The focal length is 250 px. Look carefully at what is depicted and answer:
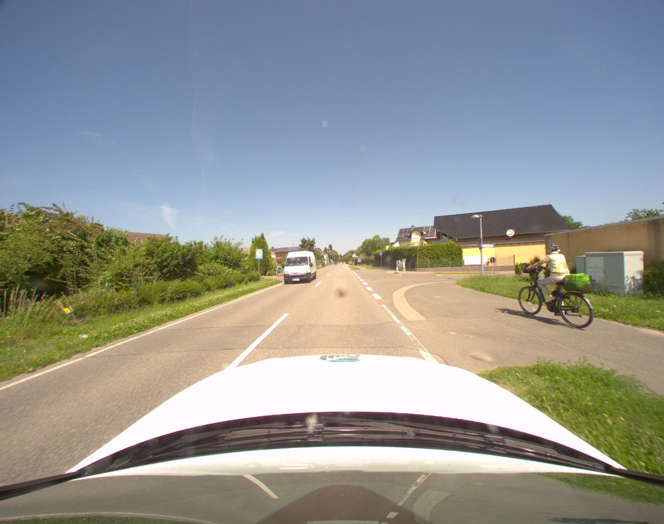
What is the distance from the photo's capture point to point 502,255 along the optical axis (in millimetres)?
28963

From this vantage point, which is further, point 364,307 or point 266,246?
point 266,246

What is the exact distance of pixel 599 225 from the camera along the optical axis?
1011cm

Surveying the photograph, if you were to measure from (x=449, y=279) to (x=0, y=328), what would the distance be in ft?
69.2

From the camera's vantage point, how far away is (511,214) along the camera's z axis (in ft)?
116

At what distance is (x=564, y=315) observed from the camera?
558 centimetres

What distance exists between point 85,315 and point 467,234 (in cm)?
3780

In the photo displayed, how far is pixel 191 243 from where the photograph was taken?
39.2 feet

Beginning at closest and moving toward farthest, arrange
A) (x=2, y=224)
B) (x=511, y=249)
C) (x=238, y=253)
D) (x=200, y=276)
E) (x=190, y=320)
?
(x=190, y=320)
(x=2, y=224)
(x=200, y=276)
(x=238, y=253)
(x=511, y=249)

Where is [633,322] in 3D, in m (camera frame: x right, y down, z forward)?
(6.25, 1.30, 5.24)

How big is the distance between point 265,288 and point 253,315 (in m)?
8.67

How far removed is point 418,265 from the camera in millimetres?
31156

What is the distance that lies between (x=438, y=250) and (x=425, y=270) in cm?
282

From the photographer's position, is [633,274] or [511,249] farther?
[511,249]

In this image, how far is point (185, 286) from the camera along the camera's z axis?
11.1 meters

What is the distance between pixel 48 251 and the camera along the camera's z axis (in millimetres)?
8387

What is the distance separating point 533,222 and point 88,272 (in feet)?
138

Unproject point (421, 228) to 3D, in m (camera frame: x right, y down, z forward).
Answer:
(25.39, -9.33, 74.31)

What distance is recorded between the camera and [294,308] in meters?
8.08

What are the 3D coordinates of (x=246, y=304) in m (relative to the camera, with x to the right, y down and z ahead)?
(-3.43, 1.64, 9.45)

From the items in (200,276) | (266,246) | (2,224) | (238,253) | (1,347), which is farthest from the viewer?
(266,246)

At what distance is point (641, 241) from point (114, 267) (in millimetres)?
18564

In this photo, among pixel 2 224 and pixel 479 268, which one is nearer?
pixel 2 224
